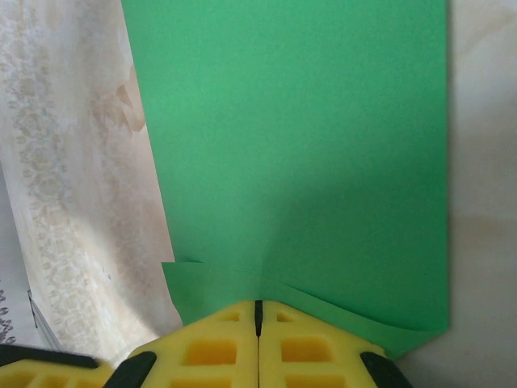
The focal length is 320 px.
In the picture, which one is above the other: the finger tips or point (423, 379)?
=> the finger tips
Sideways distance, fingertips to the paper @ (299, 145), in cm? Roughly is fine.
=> right 1
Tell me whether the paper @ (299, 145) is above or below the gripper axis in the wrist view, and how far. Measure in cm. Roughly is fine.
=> up 5
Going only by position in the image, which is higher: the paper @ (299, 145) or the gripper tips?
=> the paper @ (299, 145)
